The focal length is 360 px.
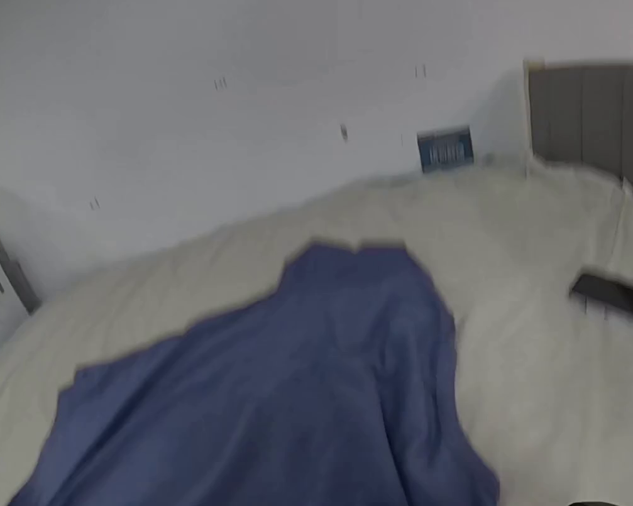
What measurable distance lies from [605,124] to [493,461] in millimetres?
723

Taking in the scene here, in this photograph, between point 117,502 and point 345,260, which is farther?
point 345,260

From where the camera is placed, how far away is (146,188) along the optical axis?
1255mm

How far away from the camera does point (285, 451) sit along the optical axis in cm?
29.2

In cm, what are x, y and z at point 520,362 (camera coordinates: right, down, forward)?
(19.6, 10.0, 29.3)

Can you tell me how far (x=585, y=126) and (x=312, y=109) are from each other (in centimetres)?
78.4

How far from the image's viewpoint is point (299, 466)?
27.1 cm

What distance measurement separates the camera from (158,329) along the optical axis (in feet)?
2.02

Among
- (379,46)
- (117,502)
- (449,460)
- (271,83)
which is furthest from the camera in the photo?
(271,83)

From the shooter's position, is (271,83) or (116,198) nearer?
(271,83)

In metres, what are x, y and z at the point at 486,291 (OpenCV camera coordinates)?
(0.207, 0.041, 0.402)

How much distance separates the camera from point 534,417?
234 millimetres

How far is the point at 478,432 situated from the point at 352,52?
111.0 cm

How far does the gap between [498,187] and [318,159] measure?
621 millimetres

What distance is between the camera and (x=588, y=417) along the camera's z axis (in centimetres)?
21.1

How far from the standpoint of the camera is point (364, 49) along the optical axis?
102.6 cm

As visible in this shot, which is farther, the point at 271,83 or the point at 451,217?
the point at 271,83

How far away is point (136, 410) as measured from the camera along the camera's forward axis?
1.367 feet

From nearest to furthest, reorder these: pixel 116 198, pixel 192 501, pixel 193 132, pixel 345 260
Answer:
pixel 192 501, pixel 345 260, pixel 193 132, pixel 116 198

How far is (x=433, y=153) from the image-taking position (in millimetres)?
1126

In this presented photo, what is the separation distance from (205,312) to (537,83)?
1032 millimetres

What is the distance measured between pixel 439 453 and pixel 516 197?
0.57 m

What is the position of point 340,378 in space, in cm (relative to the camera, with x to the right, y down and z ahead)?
(2.2, 12.6, 34.4)
